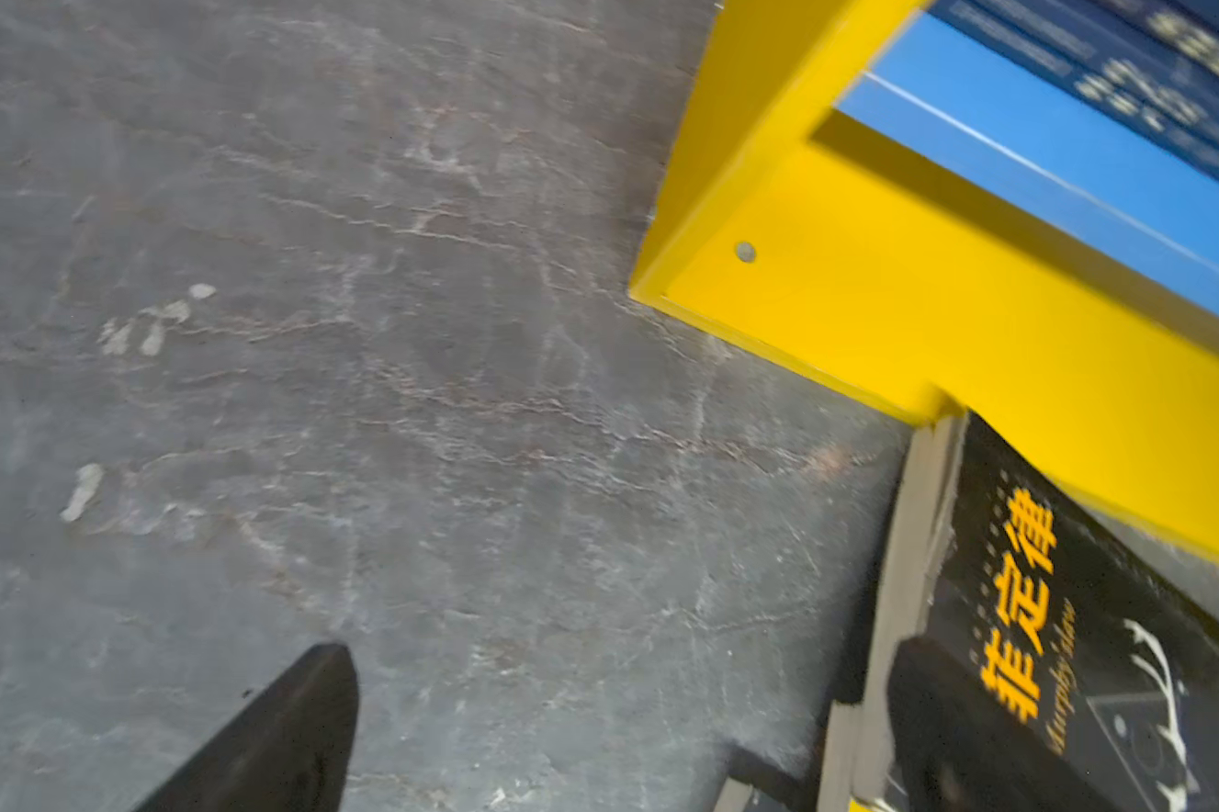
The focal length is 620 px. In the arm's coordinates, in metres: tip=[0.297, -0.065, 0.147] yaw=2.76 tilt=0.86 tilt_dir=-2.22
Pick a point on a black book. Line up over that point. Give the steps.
Black book: at (1101, 693)
Spot straight below the gripper: (487, 625)
Offset right in the image ≈ 0.236 m
Offset up in the image ≈ -0.027 m
Image right, in the arm's axes = (cos(yaw), sin(yaw)) = (cos(2.76), sin(2.76)) = (-0.928, 0.372)
Image up, in the arm's axes = (-sin(yaw), cos(yaw)) = (-0.372, -0.928)
Move = offset right × image right + offset up × image up = 0.236 × (-0.928, 0.372) + (-0.027) × (-0.372, -0.928) = (-0.209, 0.113) m
New position = tip + move = (0.297, -0.065) + (-0.209, 0.113) = (0.088, 0.048) m
Distance to move = √((-0.209)² + 0.113²) = 0.238 m
Already lined up (within 0.02 m)? 0.238 ≥ 0.02, so no
